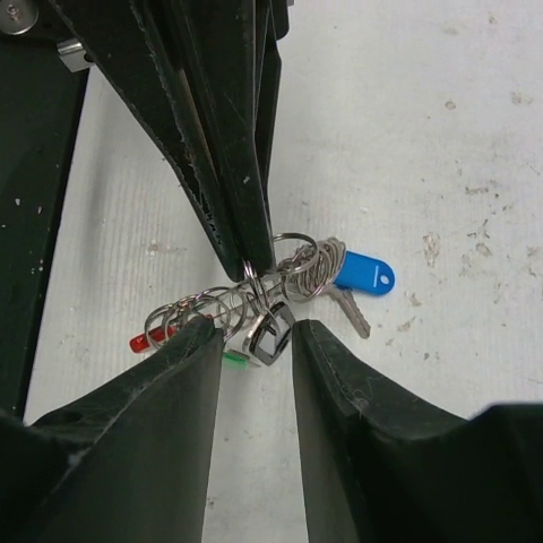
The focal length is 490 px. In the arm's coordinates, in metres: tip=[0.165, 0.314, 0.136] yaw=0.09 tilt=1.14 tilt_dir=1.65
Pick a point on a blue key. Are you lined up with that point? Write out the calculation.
Blue key: pixel (363, 274)
Where the gripper would land if it went straight down: (254, 333)
Offset right in the image ≈ 0.065 m
Offset up in the image ≈ 0.050 m
Image right, in the arm's axes = (cos(yaw), sin(yaw)) = (cos(0.09), sin(0.09)) = (0.996, 0.090)
Image up, in the arm's axes = (-sin(yaw), cos(yaw)) = (-0.090, 0.996)
Move = offset right * image right + offset up * image up = 0.065 * (0.996, 0.090) + 0.050 * (-0.090, 0.996) = (0.060, 0.056) m
Target = tip + move = (0.165, 0.314) + (0.060, 0.056) = (0.225, 0.370) m
Distance to move = sqrt(0.060^2 + 0.056^2) = 0.082 m
Lined up (within 0.02 m)? 0.082 >= 0.02, so no
